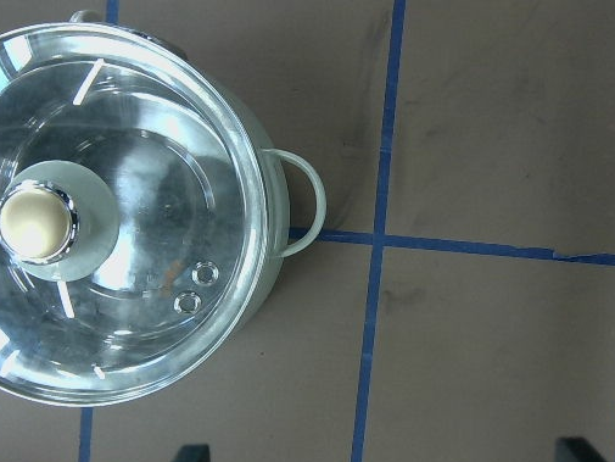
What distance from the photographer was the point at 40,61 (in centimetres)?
36.9

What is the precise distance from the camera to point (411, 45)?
47.2 centimetres

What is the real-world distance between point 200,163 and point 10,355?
6.87 inches

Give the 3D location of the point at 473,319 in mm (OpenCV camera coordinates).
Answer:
(144, 78, 483)

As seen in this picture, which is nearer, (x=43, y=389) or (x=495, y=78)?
(x=43, y=389)

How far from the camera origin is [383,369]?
1.608 ft

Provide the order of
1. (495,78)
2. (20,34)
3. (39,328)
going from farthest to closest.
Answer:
(495,78), (39,328), (20,34)

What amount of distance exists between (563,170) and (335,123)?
7.82 inches

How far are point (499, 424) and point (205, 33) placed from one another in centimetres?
42.4

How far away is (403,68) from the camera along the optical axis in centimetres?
47.3

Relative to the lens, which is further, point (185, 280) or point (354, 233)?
point (354, 233)

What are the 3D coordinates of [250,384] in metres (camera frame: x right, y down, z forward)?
(-0.050, 0.135, 0.498)

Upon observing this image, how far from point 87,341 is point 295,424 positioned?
0.203 metres

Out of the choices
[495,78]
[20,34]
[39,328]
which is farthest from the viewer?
[495,78]

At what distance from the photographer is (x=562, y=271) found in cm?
47.5

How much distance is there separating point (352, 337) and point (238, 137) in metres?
0.220

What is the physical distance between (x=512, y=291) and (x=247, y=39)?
31.2cm

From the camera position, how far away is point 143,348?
37.5cm

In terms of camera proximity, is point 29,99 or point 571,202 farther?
point 571,202

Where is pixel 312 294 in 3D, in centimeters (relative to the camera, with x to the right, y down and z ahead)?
(0.4, 5.5, 49.0)

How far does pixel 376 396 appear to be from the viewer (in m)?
0.492

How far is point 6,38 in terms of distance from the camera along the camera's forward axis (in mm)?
349

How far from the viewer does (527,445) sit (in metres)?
0.486
